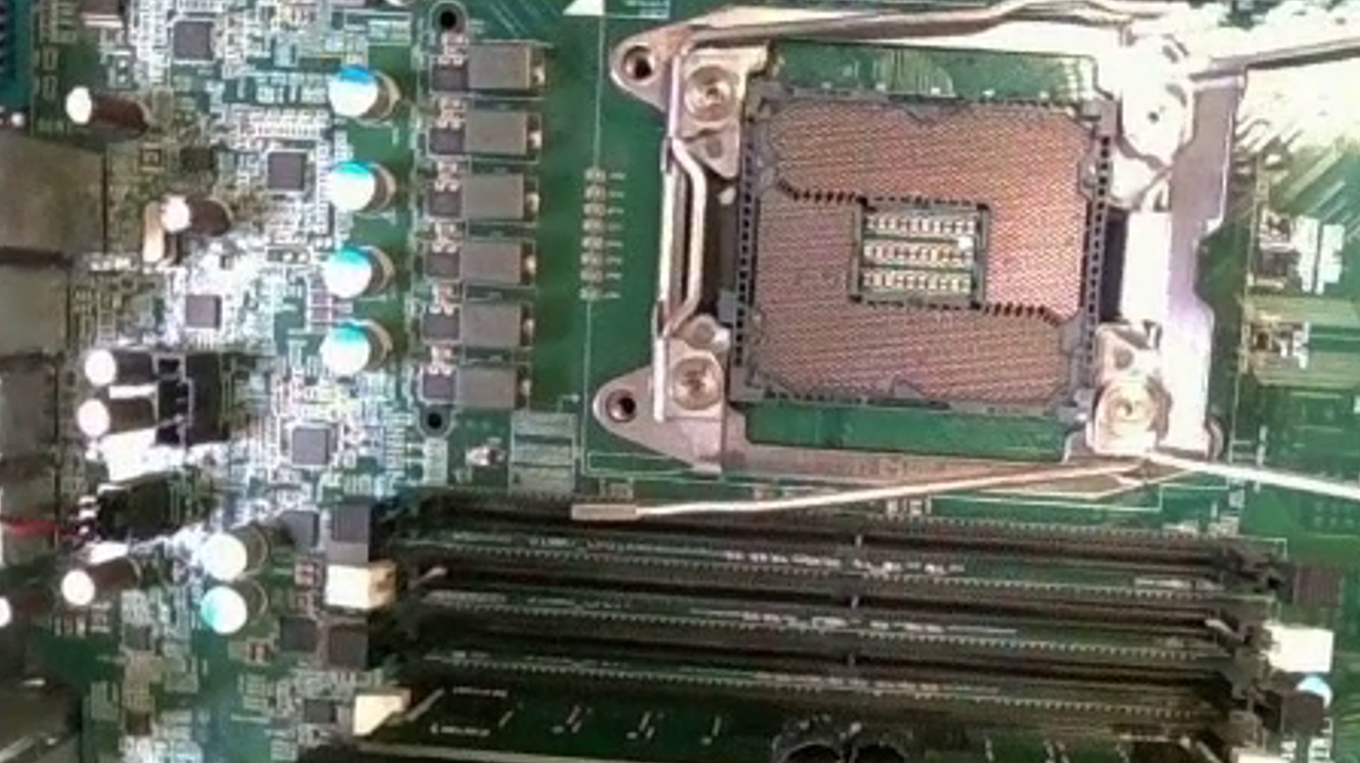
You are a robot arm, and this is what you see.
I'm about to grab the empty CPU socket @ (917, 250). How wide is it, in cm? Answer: 5.7 cm.
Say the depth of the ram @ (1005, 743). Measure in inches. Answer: 7.6 in.
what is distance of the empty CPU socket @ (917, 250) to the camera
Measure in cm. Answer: 19.4 cm.
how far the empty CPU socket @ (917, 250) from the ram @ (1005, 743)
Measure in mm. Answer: 81 mm.
